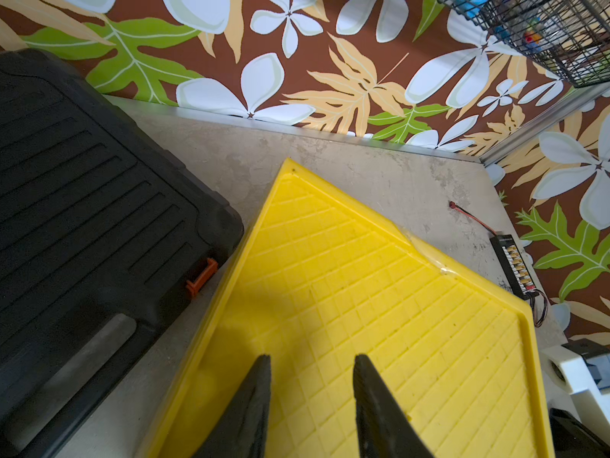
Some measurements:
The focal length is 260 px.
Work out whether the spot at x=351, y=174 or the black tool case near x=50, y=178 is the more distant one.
spot at x=351, y=174
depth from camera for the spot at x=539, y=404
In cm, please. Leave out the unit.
14.8
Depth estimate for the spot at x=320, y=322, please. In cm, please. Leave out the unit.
12.0
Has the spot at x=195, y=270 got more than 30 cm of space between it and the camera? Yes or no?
No
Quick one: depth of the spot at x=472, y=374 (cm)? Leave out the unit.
14.3
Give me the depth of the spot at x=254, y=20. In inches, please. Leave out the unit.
12.7
